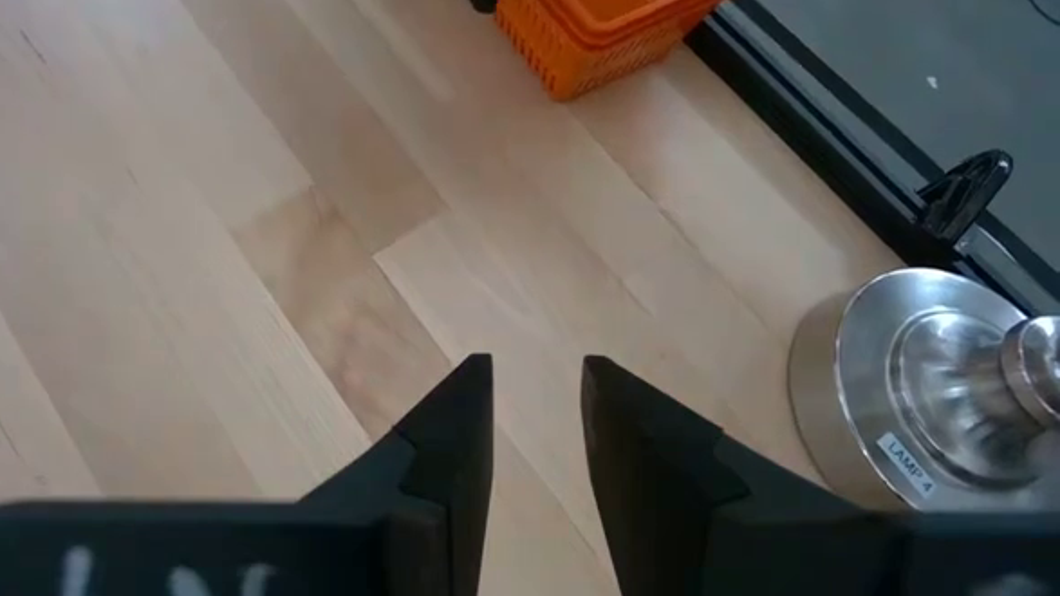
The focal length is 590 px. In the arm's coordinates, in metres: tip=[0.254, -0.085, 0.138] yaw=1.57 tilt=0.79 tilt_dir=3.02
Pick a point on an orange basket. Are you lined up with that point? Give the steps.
Orange basket: pixel (632, 24)
Where the gripper would land if lowered vertically: (461, 474)
Offset right in the image ~ 0.073 m
Offset up in the image ~ 0.199 m
Image right, in the arm's axes = (cos(yaw), sin(yaw)) = (cos(1.57), sin(1.57)) = (0.001, 1.000)
Image up, in the arm's axes = (-sin(yaw), cos(yaw)) = (-1.000, 0.001)
Move = offset right * image right + offset up * image up = 0.073 * (0.001, 1.000) + 0.199 * (-1.000, 0.001) = (-0.199, 0.073) m
New position = tip + move = (0.254, -0.085) + (-0.199, 0.073) = (0.055, -0.012) m
Distance to move = sqrt((-0.199)**2 + 0.073**2) = 0.212 m
Lined up (within 0.02 m)? 0.212 >= 0.02, so no
